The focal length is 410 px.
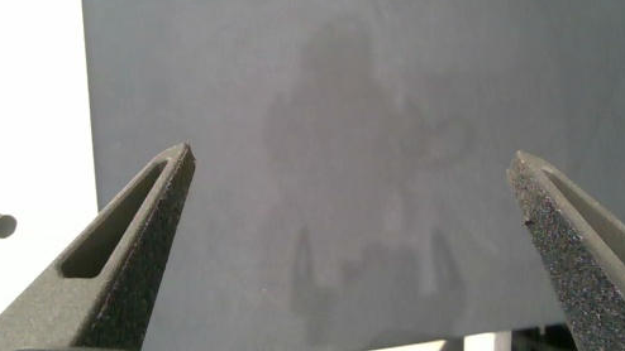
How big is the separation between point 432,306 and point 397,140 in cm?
13.5

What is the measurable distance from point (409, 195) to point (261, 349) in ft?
0.57

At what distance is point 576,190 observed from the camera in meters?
0.10

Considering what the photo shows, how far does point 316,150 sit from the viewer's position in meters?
0.35

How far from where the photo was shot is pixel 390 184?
1.105 ft

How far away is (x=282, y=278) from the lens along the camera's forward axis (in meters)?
0.34

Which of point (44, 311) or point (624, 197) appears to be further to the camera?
point (624, 197)

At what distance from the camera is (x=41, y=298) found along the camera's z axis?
0.237 ft

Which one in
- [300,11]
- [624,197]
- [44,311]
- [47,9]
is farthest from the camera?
[47,9]

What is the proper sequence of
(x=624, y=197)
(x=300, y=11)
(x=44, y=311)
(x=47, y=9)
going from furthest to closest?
(x=47, y=9), (x=300, y=11), (x=624, y=197), (x=44, y=311)

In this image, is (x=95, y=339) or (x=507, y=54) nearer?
(x=95, y=339)

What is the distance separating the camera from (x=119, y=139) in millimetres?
379

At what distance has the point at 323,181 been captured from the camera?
1.136ft

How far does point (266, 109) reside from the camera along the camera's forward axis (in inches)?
14.22

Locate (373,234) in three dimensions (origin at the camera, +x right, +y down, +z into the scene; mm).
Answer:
(50, 48, 334)

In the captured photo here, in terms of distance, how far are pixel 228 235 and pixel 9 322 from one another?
0.944 feet

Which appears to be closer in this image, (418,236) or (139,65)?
(418,236)

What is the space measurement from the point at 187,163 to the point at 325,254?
0.770ft

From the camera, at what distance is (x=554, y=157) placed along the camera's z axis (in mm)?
319

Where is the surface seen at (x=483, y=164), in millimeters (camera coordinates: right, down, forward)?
(137, -9, 326)

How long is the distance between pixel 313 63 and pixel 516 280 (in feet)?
0.80

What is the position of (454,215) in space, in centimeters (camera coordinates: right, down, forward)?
(11.3, 3.2, 32.5)

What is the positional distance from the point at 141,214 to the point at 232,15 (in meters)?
0.33
